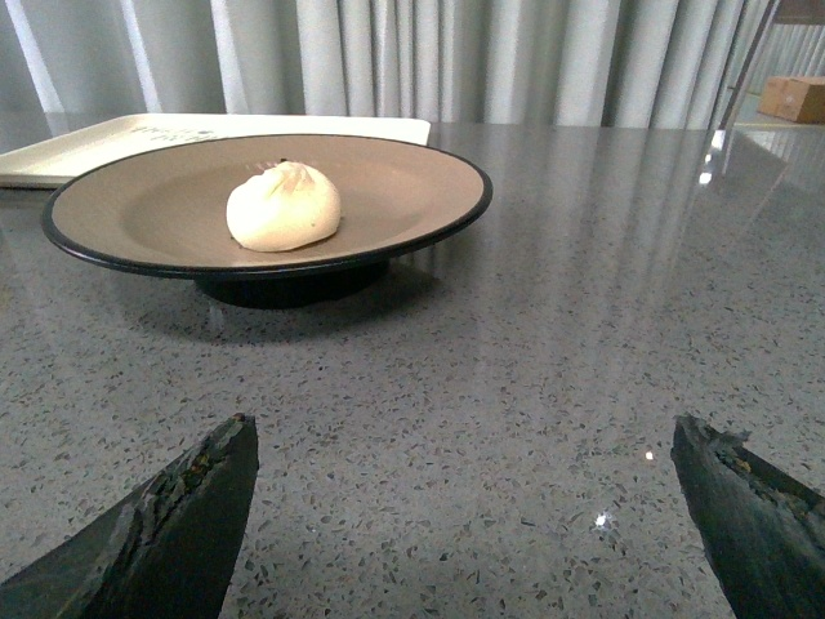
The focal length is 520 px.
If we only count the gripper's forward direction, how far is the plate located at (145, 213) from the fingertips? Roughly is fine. 0.19 m
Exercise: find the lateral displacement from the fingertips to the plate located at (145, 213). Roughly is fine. Left 0.15 m
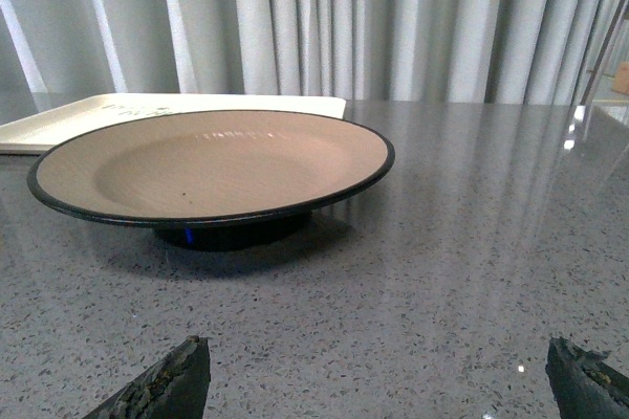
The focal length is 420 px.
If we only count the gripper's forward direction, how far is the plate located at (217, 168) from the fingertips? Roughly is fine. 0.24 m
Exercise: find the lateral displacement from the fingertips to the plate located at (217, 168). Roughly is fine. Left 0.10 m
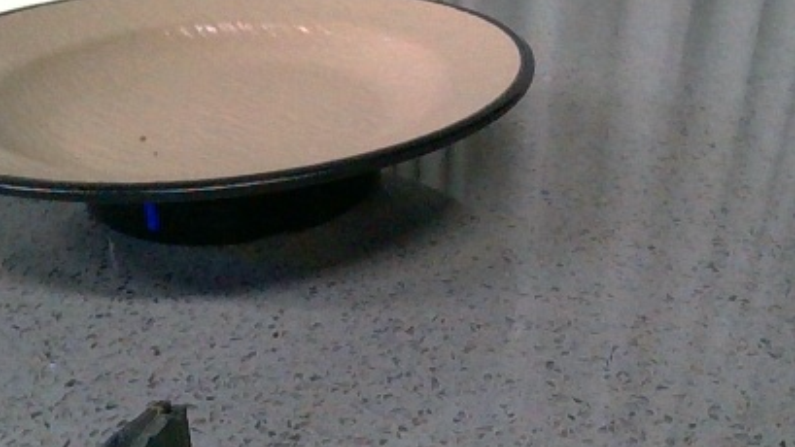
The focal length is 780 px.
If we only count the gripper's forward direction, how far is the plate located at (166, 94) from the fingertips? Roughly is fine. 0.24 m
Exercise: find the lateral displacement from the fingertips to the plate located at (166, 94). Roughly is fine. Left 0.12 m
